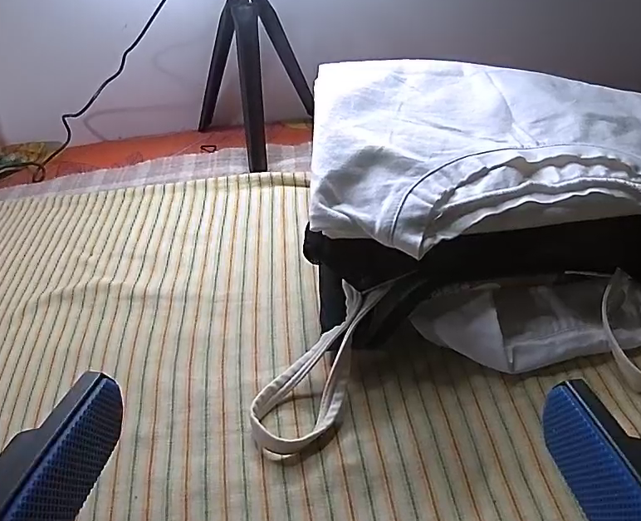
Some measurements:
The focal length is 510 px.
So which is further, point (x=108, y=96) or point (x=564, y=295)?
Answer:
Point (x=108, y=96).
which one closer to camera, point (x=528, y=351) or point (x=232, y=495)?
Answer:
Point (x=232, y=495).
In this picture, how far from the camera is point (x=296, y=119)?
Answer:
54.9 cm.
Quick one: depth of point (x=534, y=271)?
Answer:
27.2 cm.
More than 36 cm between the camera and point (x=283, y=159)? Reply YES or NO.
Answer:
YES.
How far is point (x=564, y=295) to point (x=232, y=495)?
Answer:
21.0 cm.
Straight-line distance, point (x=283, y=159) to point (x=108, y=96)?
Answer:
22.4 cm.
